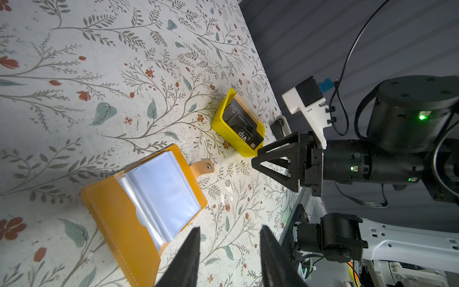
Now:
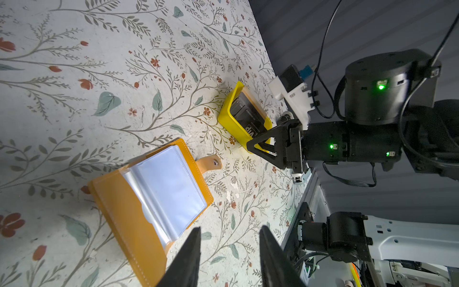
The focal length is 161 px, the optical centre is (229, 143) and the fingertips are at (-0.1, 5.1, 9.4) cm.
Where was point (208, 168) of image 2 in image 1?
[202, 172]
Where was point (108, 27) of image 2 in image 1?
[104, 42]
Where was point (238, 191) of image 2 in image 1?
[232, 194]
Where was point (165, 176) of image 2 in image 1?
[159, 180]
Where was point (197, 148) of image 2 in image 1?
[191, 153]
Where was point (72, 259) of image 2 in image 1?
[70, 261]
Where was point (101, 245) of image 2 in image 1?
[98, 247]
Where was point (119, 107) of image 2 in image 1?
[115, 116]
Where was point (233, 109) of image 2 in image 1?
[226, 115]
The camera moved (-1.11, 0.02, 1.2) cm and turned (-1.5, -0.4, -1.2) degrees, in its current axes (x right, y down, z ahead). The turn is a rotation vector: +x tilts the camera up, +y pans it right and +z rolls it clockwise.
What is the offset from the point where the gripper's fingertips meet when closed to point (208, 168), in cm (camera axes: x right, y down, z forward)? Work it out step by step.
Match in image 1: (202, 172)
Lens distortion: small
Without the rotation = (202, 172) rotated by (1.5, 0.4, 1.2) degrees = (203, 167)
Disparity in x = 203 - 208 = -5 px, too small to triangulate
Depth: about 24.7 cm
Right of the camera: about -3.2 cm
Down from the camera: about 3.5 cm
Offset = (right, down, depth) - fingertips = (-3.2, 3.5, 24.7) - (-0.1, 5.1, 9.4) = (-3.1, -1.6, 15.3) cm
Would closing now pinch that exact spot? no
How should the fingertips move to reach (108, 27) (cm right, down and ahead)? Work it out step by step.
Match in image 1: (104, 42)
Lens distortion: small
Without the rotation = (104, 42) rotated by (1.5, 0.4, 1.2) degrees = (106, 34)
Disparity in y = 34 - 27 = 7 px, too small to triangulate
Depth: about 20.5 cm
Right of the camera: about -15.5 cm
Down from the camera: about -13.9 cm
Offset = (right, down, depth) - fingertips = (-15.5, -13.9, 20.5) - (-0.1, 5.1, 9.4) = (-15.4, -19.0, 11.1) cm
Would closing now pinch that exact spot? no
